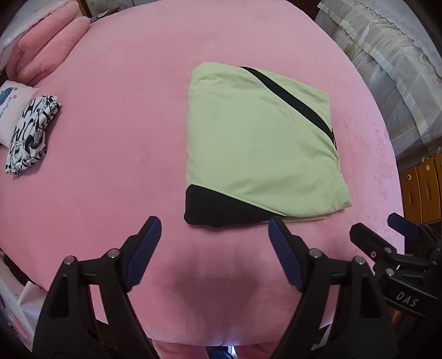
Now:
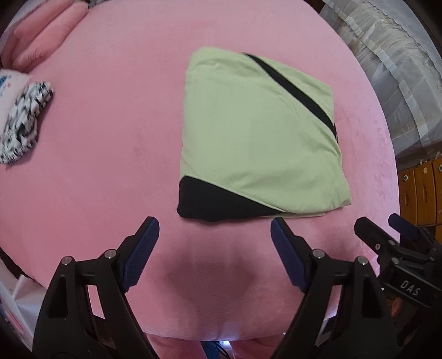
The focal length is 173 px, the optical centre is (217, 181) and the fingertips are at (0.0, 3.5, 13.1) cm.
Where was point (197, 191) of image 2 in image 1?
[202, 198]
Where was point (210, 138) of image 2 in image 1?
[214, 148]
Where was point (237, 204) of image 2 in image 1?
[241, 210]
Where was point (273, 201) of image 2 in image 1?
[274, 206]
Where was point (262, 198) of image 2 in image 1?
[263, 203]
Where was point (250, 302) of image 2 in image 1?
[256, 305]
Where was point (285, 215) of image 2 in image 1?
[287, 220]
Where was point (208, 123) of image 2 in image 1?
[211, 134]
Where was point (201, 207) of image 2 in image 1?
[206, 214]
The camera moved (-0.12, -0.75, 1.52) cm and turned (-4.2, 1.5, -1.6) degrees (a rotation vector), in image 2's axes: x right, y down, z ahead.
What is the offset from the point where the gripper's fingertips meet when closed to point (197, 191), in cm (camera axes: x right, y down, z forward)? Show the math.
Match in image 1: (202, 198)
Lens distortion: small
Corrected for the turn = (202, 198) rotated by (4.2, -1.5, 1.6) degrees = (197, 185)
Parallax in y = 185 - 191 = -6 px, too small to triangulate
Depth by eye ≈ 25.6 cm
Right of the camera = (x - centre x) * depth / focal length = (197 - 217) * 25.6 / 173 = -3.0 cm
Down from the camera = (y - centre y) * depth / focal length = (191 - 181) * 25.6 / 173 = 1.5 cm
From the fingertips = (right, down, depth) - fingertips = (-3.0, 1.5, 25.6) - (0.0, 3.5, 13.1) = (-3.0, -2.0, 12.5) cm
Between the fingers? no
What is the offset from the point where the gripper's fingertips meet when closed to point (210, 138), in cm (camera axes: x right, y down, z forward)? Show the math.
Match in image 1: (214, 148)
Lens distortion: small
Corrected for the turn = (214, 148) rotated by (4.2, -1.5, 1.6) degrees = (210, 134)
Parallax in y = 134 - 138 = -4 px, too small to triangulate
Depth by eye ≈ 27.1 cm
Right of the camera ≈ -1.0 cm
Down from the camera ≈ -6.9 cm
From the fingertips = (right, down, depth) - fingertips = (-1.0, -6.9, 27.1) - (0.0, 3.5, 13.1) = (-1.0, -10.4, 14.0) cm
Between the fingers? no
